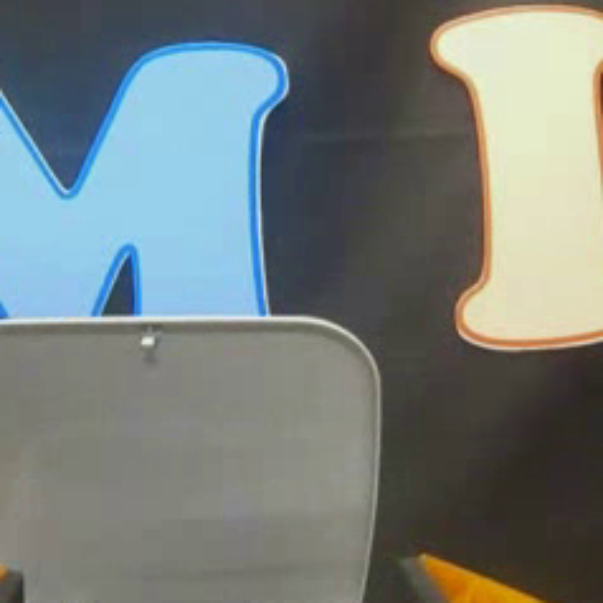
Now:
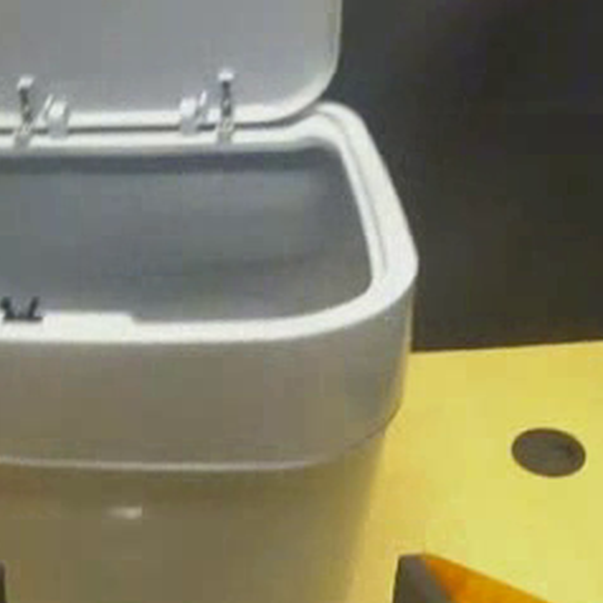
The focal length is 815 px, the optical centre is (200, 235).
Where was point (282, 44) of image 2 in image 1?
[313, 585]
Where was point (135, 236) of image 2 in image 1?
out of view
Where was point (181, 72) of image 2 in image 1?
out of view
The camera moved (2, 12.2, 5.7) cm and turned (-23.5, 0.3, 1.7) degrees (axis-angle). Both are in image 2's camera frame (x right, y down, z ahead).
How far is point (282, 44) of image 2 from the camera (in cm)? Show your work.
In image 1: (313, 585)
Lens distortion: too large to triangulate
Depth by eye ≈ 33.5 cm
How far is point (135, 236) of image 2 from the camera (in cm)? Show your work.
In image 1: out of view, so can't triangulate
Depth by eye ≈ 36.7 cm
